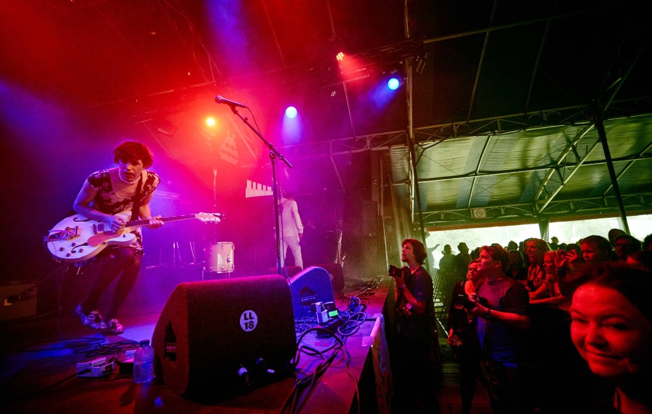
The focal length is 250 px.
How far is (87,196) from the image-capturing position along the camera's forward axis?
3230 mm

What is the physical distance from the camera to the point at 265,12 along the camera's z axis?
19.3 ft

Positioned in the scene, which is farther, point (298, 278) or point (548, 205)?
point (548, 205)

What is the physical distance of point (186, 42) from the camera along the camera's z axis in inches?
241

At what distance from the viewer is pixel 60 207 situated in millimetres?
4938

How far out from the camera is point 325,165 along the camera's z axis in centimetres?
1023

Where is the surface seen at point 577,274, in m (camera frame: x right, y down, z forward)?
(1.30, 0.35, 1.31)

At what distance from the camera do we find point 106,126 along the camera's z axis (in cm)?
628

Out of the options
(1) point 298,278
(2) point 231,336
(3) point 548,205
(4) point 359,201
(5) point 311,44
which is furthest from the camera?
(3) point 548,205

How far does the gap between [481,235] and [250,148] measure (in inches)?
570

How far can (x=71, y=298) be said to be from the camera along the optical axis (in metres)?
4.56

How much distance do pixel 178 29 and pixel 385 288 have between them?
24.6 ft

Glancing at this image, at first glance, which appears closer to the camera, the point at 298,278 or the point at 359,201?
the point at 298,278

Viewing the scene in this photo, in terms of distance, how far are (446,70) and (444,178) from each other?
528 cm

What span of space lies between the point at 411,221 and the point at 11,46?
16059 millimetres

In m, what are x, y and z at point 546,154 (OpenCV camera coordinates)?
(9.24, -2.19, 10.61)

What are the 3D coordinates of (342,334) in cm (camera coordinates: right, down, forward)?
(15, 116, 231)

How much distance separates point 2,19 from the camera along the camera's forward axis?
4.41 m

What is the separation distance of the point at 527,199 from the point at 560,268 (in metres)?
14.0

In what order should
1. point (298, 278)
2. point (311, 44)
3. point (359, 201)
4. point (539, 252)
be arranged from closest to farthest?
1. point (298, 278)
2. point (539, 252)
3. point (311, 44)
4. point (359, 201)

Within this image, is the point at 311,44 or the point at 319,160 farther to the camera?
the point at 319,160

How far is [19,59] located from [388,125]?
29.0ft

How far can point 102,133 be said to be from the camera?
6.09m
